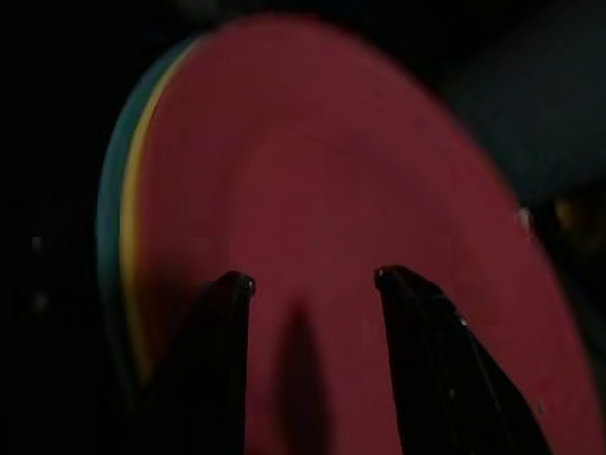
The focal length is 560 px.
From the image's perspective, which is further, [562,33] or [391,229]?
[562,33]

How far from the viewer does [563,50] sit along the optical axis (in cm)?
33.2

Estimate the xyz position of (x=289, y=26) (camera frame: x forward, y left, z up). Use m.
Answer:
(0.204, 0.005, 0.073)

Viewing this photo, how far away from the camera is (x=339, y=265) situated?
0.191 m

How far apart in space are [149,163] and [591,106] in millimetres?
288

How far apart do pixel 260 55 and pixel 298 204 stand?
0.052 meters

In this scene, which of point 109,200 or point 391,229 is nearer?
point 109,200

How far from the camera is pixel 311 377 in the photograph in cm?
15.2

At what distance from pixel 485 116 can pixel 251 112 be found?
0.228 m

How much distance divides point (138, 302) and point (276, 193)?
74 mm

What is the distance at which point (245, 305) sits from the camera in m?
0.108

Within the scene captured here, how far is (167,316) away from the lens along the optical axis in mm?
123

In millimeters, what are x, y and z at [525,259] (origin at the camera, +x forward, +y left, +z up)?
(262, -101, -15)

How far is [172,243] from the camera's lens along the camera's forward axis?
13.3cm

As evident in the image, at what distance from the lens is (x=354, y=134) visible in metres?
0.227

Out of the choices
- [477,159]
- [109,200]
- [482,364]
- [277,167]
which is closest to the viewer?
[482,364]

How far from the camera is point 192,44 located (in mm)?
160
